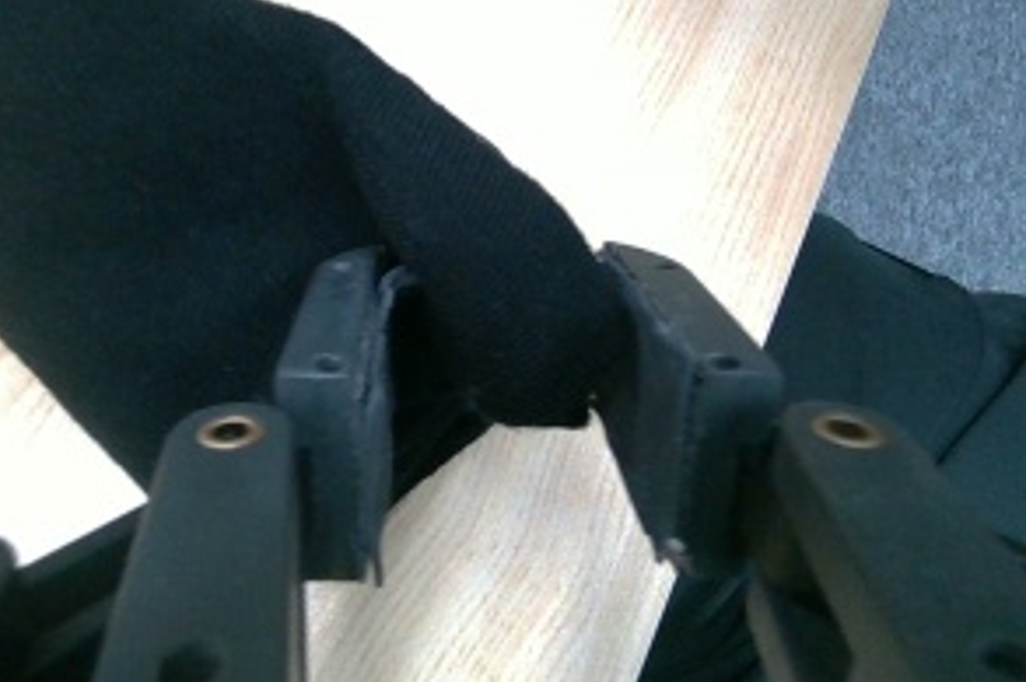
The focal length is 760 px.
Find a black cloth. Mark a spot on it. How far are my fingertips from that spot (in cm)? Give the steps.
Where the fingertips would meet: pixel (481, 316), depth ~ 11.4 cm
Black cloth: pixel (134, 138), depth ~ 9.2 cm
Ahead = object depth - fingertip depth = 9.2 - 11.4 = -2.2 cm
Right of the fingertips ~ -4.4 cm
Down from the fingertips ~ -2.3 cm
Straight-line distance = sqrt(ahead**2 + right**2 + down**2) = sqrt((-2.2)**2 + (-4.4)**2 + (-2.3)**2) = 5.4 cm
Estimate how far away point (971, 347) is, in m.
0.21
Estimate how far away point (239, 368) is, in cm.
9.5
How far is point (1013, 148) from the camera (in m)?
0.82
